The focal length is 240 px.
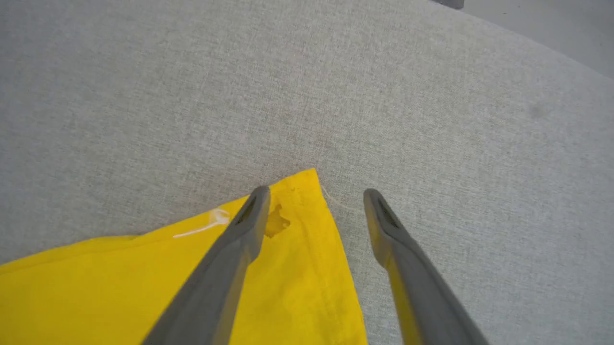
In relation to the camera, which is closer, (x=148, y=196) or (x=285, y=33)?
(x=148, y=196)

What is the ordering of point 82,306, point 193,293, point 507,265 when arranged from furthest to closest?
point 507,265 > point 82,306 > point 193,293

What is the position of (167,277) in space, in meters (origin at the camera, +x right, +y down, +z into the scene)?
(-0.078, 0.058, 0.129)

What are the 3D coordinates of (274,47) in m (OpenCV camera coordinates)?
(-0.021, -0.079, 0.149)

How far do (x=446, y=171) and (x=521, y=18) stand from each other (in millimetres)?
711

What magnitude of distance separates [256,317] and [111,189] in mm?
107

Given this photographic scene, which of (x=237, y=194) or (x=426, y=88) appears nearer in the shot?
(x=237, y=194)

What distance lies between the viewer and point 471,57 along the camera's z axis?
0.169 meters

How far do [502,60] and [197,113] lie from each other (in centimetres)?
22.0

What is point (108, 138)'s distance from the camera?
0.422 ft

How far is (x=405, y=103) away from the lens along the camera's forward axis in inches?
6.10

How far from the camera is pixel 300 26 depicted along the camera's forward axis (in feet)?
0.505

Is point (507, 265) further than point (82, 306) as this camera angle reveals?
Yes

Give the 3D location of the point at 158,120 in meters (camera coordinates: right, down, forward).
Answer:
(-0.085, -0.029, 0.133)

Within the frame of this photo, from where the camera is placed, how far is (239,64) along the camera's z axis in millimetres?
144

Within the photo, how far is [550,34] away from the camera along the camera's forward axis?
56.1 centimetres

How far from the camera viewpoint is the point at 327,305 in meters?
0.137

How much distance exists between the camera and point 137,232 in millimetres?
126

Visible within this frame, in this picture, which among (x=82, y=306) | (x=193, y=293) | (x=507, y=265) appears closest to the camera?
(x=193, y=293)

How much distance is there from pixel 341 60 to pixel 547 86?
16.5 cm

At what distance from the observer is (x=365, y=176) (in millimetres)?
145

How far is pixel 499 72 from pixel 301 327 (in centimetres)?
22.0
